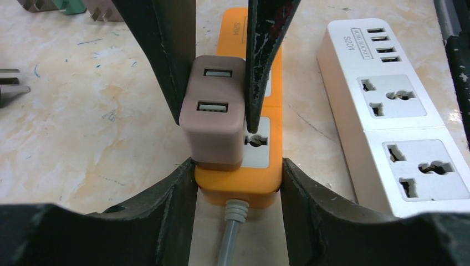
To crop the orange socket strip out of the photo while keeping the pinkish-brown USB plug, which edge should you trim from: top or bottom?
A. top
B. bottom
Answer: B
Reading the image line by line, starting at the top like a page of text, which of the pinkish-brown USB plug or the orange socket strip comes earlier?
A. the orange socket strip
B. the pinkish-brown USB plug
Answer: B
